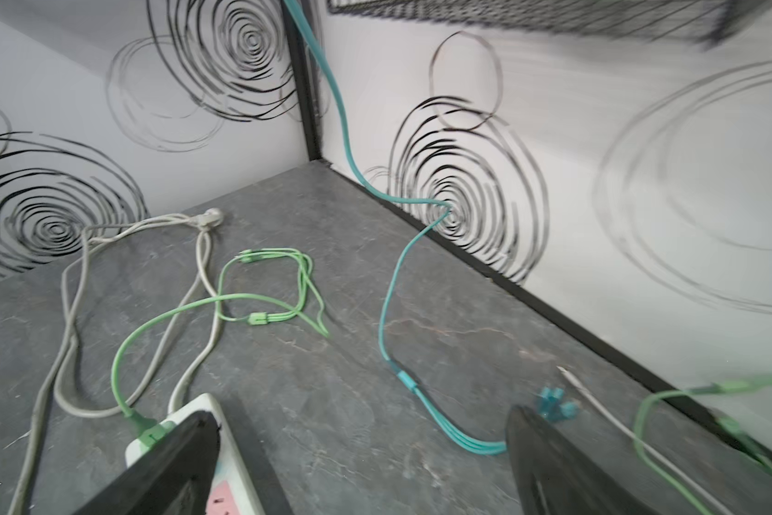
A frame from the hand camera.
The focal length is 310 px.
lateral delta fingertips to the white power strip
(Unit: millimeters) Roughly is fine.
98 millimetres to the left.
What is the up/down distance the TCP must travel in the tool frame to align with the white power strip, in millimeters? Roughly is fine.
195 millimetres down.
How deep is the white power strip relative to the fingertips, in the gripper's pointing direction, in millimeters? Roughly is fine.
Roughly 71 millimetres.
